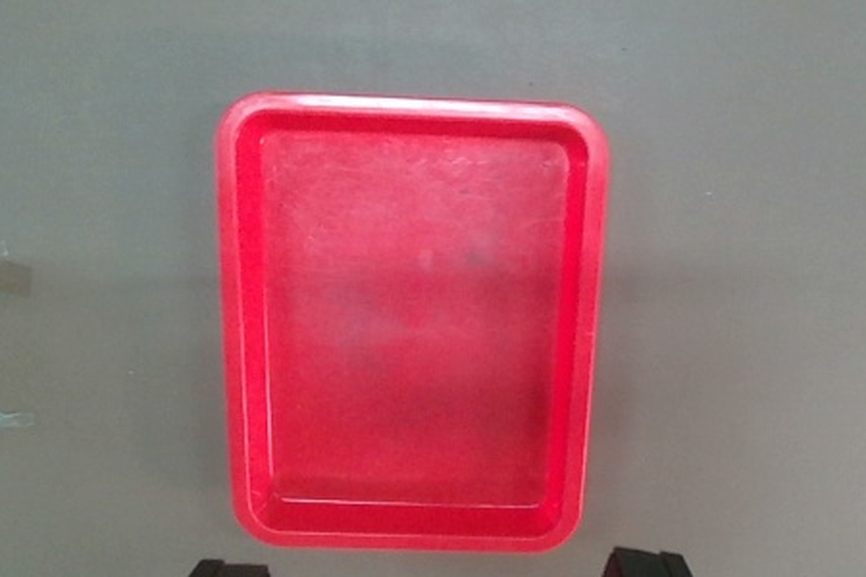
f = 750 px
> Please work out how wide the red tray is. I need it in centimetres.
26.3 cm
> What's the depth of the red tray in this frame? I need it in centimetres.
54.3 cm
